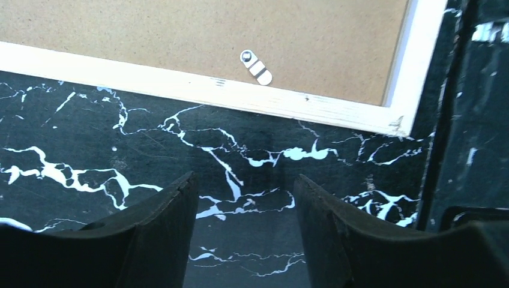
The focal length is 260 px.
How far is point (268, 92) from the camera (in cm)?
14.5
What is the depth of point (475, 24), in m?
0.16
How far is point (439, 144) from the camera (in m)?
0.17
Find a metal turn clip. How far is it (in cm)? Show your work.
Location: (257, 66)
Opposite edges: (242, 51), (269, 83)
Apparent span = √((269 - 242)² + (83 - 51)²) = 42 px
Physical span ≈ 2.4 cm
Depth = focal length × physical span / apparent span = 260 × 2.4 / 42 = 14.9 cm
